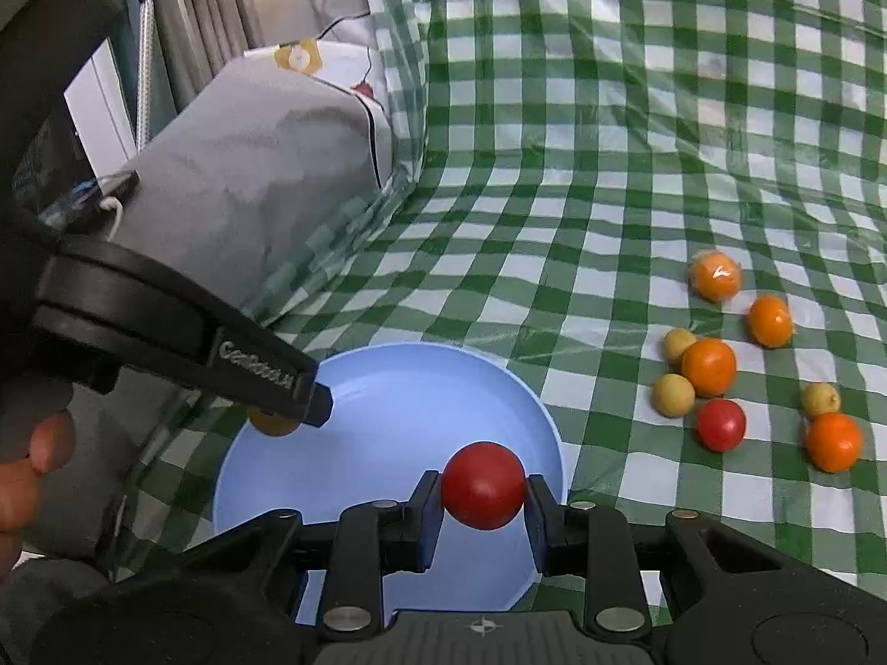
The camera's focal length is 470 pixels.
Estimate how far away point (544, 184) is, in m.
0.472
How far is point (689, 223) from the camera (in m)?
0.404
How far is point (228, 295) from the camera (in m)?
0.327
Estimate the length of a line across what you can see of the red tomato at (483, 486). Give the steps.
True size ≈ 2.7 cm
Edges: (483, 442), (483, 530)
Apparent size = 530 - 442 = 88 px
